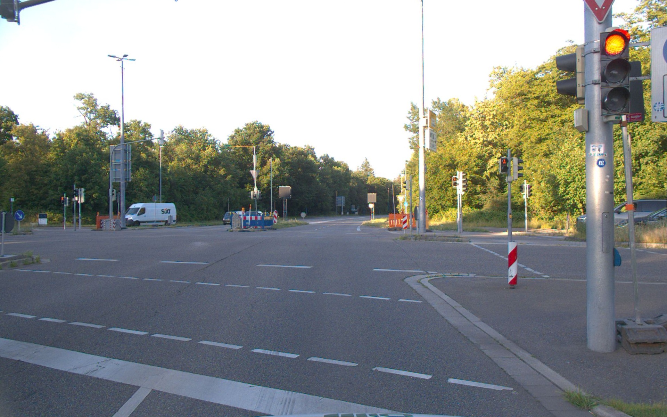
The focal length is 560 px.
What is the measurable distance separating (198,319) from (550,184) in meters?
40.2

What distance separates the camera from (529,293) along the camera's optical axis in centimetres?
964

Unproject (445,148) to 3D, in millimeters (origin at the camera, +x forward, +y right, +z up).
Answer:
(65443, 12394, 6255)

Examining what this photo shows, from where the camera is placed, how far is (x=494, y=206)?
55.0 m

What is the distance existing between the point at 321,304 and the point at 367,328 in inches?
68.6

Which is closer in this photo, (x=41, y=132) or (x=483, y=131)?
(x=483, y=131)

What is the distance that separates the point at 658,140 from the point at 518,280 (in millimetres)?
34769

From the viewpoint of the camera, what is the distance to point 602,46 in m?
5.82

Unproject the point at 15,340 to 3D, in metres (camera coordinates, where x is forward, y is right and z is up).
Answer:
(6.40, -3.69, -1.47)

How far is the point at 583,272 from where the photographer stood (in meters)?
12.3

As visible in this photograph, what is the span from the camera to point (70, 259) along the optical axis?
16.6 metres

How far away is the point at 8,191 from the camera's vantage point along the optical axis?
6314 cm

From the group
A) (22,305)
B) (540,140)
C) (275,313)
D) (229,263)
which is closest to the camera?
(275,313)

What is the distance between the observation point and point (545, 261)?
14.6m

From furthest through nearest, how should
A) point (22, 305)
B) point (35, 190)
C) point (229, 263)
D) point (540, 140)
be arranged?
point (35, 190) > point (540, 140) > point (229, 263) > point (22, 305)

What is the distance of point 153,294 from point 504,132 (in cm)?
6064

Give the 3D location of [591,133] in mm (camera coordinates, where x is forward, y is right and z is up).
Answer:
(5976, 2688, 725)

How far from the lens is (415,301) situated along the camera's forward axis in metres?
8.83

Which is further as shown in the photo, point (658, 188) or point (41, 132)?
point (41, 132)

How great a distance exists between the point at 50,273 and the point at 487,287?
981cm

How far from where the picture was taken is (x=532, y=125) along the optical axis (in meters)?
51.0

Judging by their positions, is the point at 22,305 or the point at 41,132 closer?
the point at 22,305

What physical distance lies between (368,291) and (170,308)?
11.2 feet
